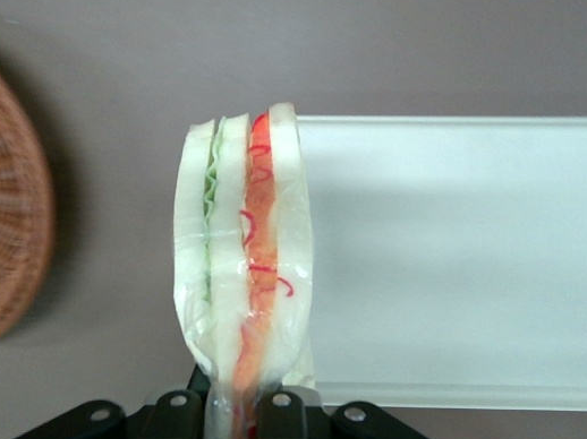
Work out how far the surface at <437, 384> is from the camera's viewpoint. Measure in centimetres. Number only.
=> 41.9
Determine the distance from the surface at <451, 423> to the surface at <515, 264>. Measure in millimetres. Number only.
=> 170
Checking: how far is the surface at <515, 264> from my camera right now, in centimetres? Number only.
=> 39.1
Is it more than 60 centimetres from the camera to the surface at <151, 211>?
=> no
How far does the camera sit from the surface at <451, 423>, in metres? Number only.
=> 0.430
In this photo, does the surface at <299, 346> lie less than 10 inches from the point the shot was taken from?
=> yes
